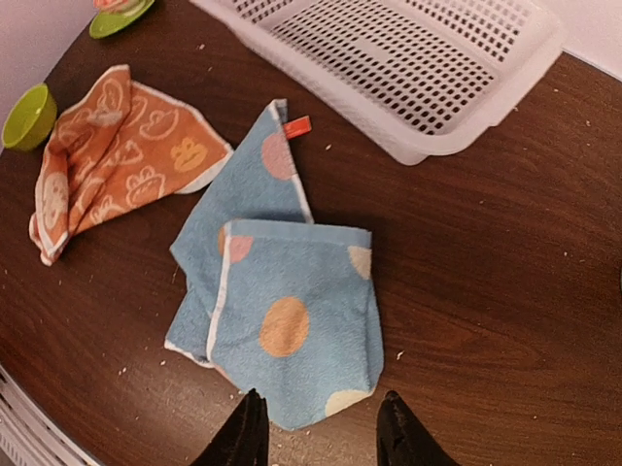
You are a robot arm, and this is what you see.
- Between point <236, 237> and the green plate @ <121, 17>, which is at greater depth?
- the green plate @ <121, 17>
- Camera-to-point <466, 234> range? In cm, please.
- 28.2 centimeters
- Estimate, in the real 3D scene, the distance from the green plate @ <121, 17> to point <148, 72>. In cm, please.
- 19.8 centimeters
